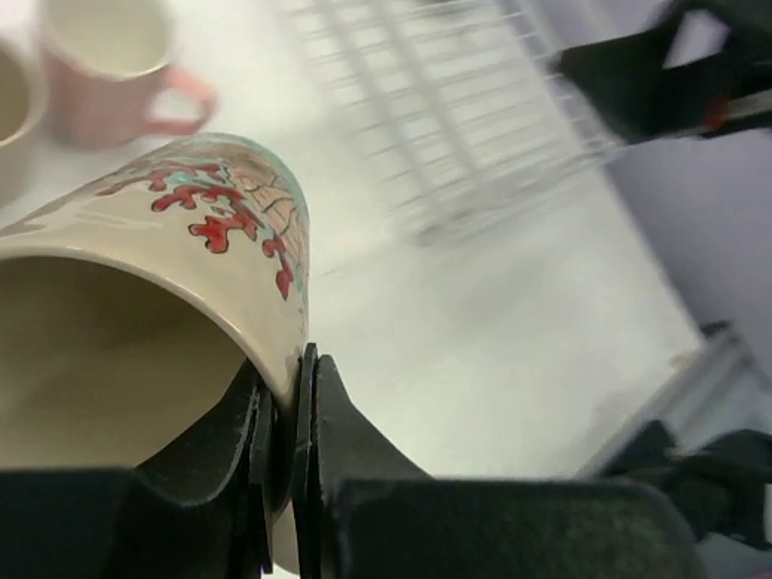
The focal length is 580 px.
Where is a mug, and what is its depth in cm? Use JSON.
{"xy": [106, 21], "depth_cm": 37.2}
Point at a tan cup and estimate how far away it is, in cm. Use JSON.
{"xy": [72, 340], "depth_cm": 17.4}
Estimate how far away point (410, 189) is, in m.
0.551
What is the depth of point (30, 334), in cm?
15.9
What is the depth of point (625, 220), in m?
0.676
